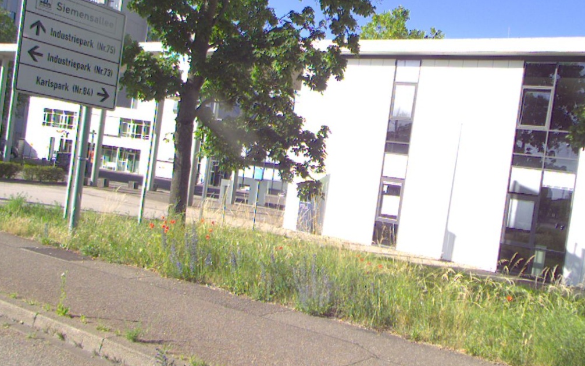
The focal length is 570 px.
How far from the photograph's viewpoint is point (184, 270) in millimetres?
8389

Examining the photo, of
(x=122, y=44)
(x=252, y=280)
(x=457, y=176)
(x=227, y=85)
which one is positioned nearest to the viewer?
(x=252, y=280)

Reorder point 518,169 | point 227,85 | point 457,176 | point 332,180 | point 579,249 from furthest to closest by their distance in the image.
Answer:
point 332,180 > point 457,176 > point 518,169 > point 579,249 > point 227,85

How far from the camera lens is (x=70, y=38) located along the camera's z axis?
419 inches

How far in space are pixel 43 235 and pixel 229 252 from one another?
4362mm

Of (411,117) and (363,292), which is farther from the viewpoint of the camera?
(411,117)

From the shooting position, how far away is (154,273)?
8.76m

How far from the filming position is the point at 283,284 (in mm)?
7356

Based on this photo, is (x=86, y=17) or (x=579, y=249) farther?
(x=579, y=249)

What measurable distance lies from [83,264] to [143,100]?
21.1ft

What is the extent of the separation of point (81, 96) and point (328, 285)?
6.31 m

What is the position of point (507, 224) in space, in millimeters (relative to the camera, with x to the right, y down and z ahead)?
(7948, 1452, 20381)

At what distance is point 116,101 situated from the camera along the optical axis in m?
11.4

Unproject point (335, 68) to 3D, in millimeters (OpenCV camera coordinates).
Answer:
(903, -2214, 11646)

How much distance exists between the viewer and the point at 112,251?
33.1 feet

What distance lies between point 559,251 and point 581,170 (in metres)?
4.63

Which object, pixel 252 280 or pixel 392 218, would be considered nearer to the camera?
pixel 252 280

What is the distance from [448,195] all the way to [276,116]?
8.68m

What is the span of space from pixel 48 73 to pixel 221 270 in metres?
4.93

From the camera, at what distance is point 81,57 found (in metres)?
10.8

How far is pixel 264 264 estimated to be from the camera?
749 cm

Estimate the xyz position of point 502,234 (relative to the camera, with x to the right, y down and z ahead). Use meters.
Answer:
(7.78, 1.83, 20.46)

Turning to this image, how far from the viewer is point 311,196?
13.9 m
